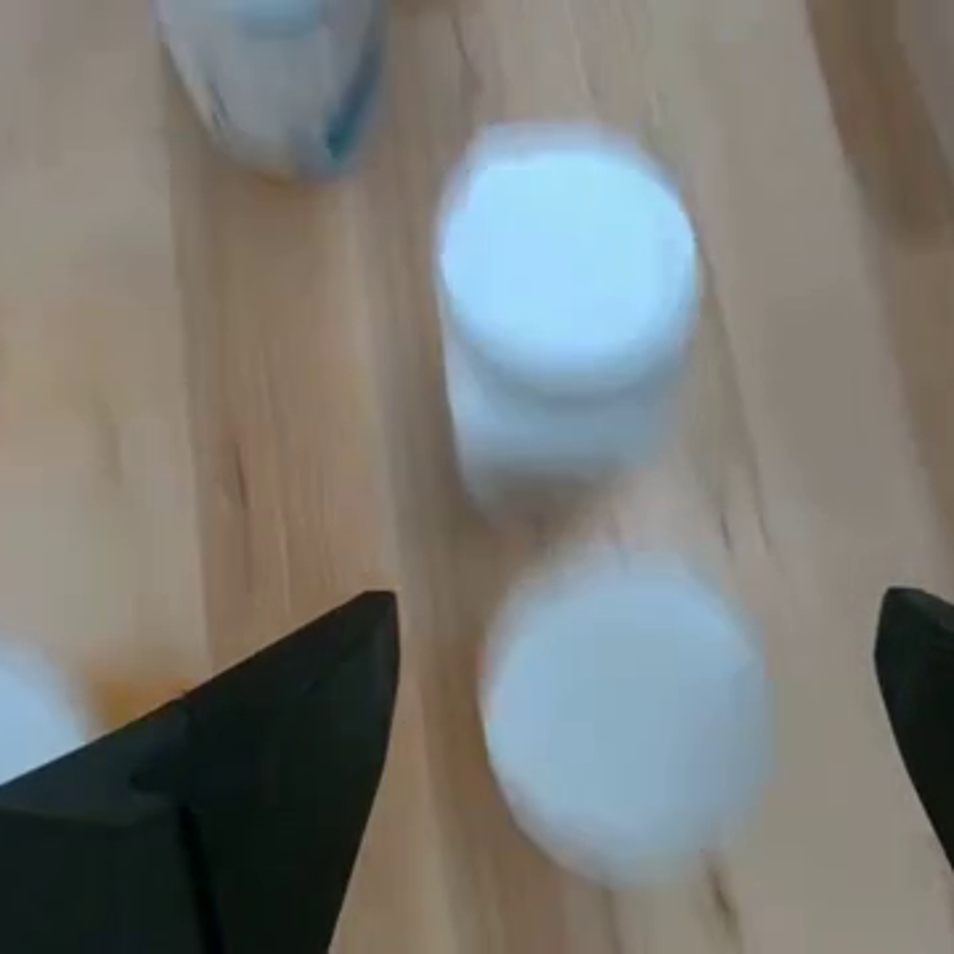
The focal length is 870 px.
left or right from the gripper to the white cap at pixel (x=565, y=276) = Left
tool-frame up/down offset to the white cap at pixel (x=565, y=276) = 4 cm up
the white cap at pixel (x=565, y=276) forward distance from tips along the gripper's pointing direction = 3 cm
